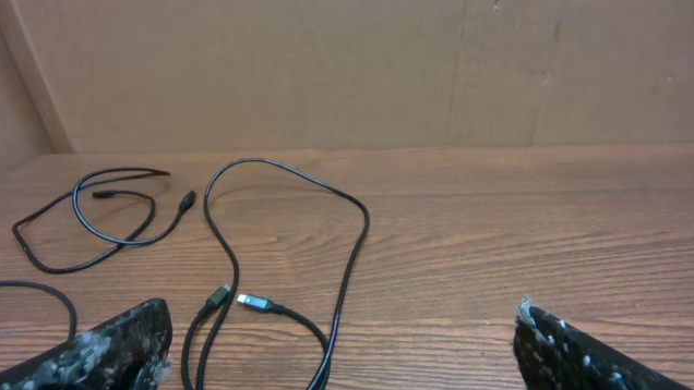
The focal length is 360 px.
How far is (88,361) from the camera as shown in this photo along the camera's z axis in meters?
0.066

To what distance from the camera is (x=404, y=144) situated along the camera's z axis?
24.47 inches

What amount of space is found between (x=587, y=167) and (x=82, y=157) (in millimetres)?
835

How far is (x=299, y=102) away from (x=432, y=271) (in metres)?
0.369

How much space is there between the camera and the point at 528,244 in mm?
380

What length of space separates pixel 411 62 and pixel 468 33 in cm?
9.3

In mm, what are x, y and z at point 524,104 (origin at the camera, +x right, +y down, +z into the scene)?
(294, -151, 583)

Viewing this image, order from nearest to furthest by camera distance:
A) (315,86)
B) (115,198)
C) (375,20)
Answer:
(115,198), (375,20), (315,86)

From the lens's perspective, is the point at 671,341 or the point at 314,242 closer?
the point at 671,341

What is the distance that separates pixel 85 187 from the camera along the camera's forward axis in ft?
1.708

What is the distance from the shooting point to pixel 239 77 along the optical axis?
1.866 ft

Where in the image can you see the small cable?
(186,200)

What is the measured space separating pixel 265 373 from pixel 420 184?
1.066ft

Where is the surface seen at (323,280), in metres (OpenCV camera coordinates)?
(-0.022, 0.082, 0.340)

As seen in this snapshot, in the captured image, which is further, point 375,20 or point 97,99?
point 97,99

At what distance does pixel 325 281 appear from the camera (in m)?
0.340

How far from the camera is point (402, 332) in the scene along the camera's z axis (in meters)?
0.287

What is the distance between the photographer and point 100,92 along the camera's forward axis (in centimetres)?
58.2
